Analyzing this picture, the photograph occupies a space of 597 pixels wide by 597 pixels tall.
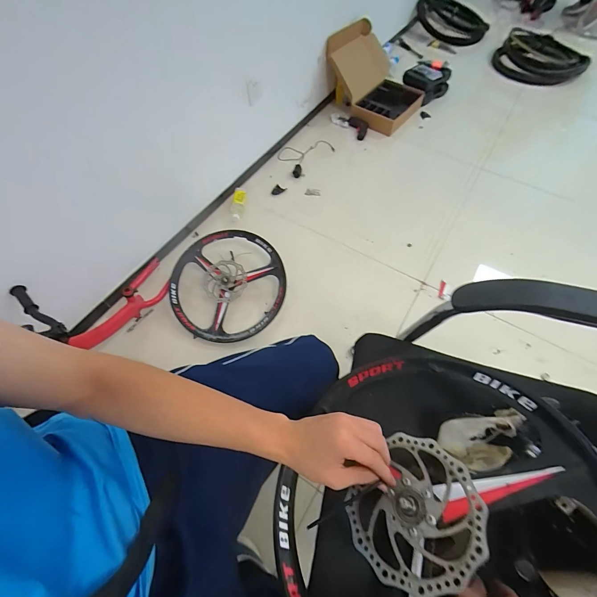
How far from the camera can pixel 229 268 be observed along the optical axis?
1094 mm

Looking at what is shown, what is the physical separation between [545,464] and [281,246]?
1.078 m

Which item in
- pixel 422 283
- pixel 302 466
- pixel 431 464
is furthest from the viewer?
pixel 422 283

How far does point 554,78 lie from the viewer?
195.6cm

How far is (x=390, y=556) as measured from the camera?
34.3cm

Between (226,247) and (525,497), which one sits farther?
(226,247)

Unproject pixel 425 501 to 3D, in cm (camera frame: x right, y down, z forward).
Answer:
(14.6, 23.3, 35.3)

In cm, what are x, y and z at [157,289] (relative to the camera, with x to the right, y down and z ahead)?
(-50.8, -3.1, 111.3)

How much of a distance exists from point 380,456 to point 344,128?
1764 millimetres

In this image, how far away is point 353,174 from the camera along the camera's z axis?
62.84 inches

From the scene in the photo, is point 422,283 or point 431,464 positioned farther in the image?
point 422,283

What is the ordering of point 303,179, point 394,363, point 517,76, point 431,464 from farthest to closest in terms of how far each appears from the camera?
point 517,76 > point 303,179 > point 394,363 > point 431,464

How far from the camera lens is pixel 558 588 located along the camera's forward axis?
350 mm

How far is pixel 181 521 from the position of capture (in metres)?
0.400

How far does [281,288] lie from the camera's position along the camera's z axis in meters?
1.057

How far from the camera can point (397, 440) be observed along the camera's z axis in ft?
1.320

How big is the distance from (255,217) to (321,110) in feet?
3.172

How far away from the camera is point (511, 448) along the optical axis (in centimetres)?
47.0

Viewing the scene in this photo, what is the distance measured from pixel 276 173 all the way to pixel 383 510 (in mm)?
1420

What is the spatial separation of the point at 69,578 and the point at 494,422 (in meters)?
0.503

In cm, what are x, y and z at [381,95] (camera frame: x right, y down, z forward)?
(46.2, -112.8, 171.1)

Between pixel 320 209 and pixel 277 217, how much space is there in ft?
0.655
